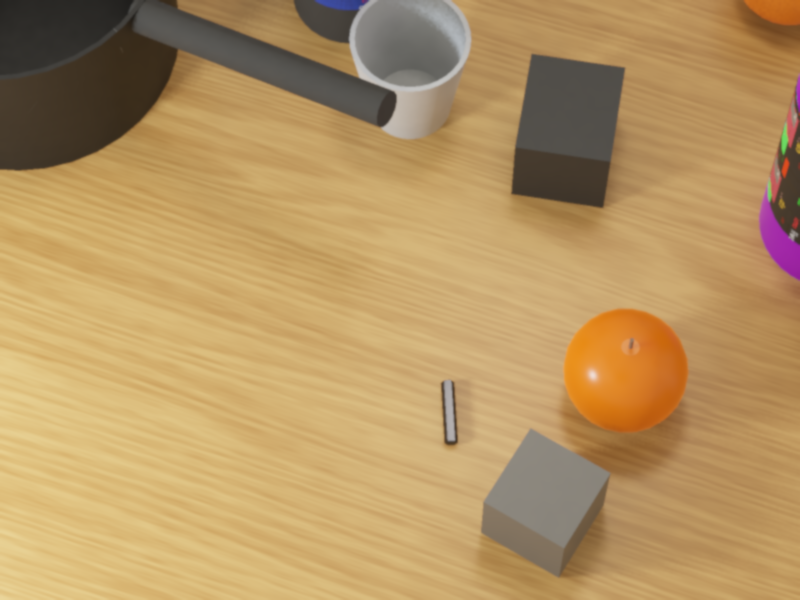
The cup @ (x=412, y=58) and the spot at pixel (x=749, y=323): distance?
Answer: 1 foot.
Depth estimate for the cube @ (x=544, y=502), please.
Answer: 4 feet.
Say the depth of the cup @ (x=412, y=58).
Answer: 5 feet.
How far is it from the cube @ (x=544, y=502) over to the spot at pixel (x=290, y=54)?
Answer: 1 foot.
